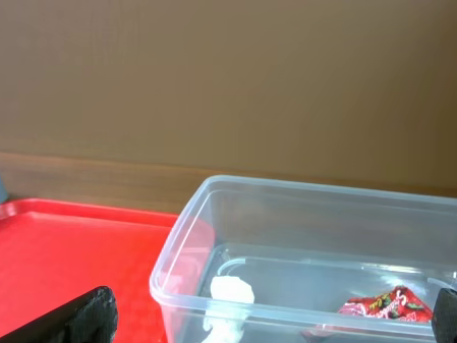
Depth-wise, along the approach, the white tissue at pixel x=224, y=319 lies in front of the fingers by 7.6 cm.
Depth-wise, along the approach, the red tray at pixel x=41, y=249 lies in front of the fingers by 23.5 cm.
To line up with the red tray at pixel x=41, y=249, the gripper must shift left.
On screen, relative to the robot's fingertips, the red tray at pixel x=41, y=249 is higher.
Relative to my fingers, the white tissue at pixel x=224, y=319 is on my left.
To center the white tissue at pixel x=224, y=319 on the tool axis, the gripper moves 3.1 cm to the left and 8.9 cm down.
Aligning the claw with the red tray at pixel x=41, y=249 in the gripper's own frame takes 27.0 cm to the left and 15.5 cm down.
